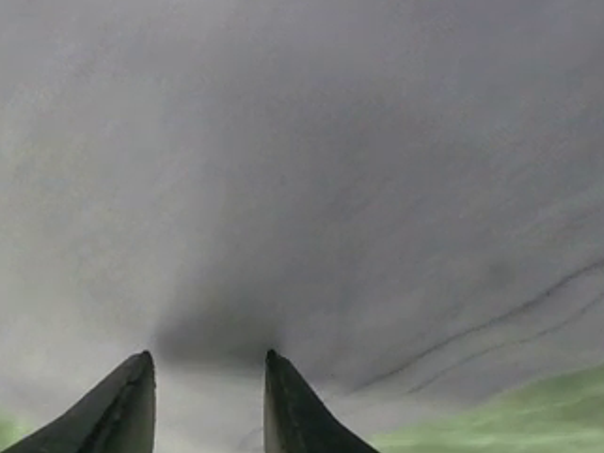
<question>Left or right of the gripper: the cloth seen at (433,115)? Use a full sentence.</question>
<answer>Relative to the end effector, the cloth seen at (433,115) falls on the right.</answer>
